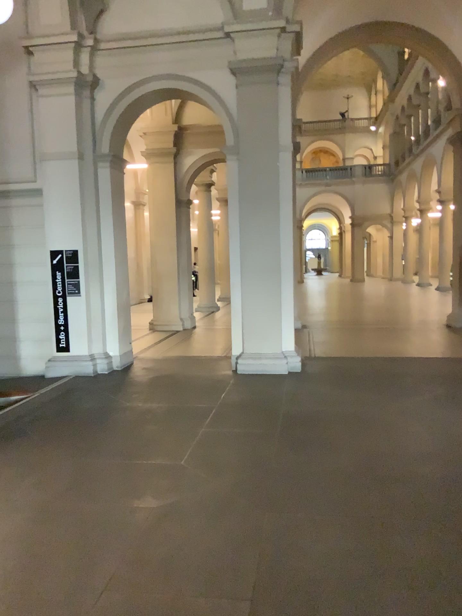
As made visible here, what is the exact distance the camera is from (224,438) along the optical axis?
450 centimetres

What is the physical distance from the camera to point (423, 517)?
3051 mm

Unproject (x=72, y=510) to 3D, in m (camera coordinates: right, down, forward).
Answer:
(-1.01, 1.33, 3.24)

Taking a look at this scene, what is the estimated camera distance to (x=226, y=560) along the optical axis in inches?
105

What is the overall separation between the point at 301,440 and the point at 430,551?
1.73 meters

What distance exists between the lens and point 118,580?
253cm

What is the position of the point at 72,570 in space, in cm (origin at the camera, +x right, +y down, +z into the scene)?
(-81, 138, 261)

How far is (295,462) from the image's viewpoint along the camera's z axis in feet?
12.9

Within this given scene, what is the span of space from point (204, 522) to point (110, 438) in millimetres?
1772

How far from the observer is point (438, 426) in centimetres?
461

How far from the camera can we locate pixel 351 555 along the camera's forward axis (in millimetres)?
2686

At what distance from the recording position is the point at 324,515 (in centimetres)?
310

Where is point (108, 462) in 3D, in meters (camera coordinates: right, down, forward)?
(-0.96, 1.27, 4.02)

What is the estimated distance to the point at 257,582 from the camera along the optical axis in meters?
2.49
